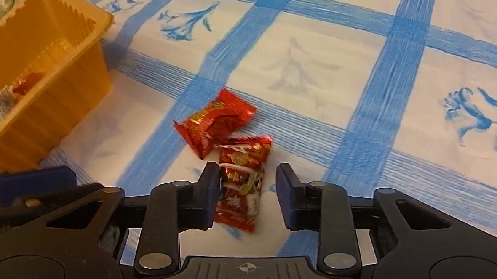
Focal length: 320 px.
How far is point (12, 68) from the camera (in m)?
0.302
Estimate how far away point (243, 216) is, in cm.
15.1
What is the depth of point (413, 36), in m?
0.206
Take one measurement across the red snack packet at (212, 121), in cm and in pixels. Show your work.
Physical span: about 4.3 cm
Opposite edges: (187, 142), (240, 99)
Apparent span = sqrt((240 - 187)^2 + (142 - 99)^2) = 68 px
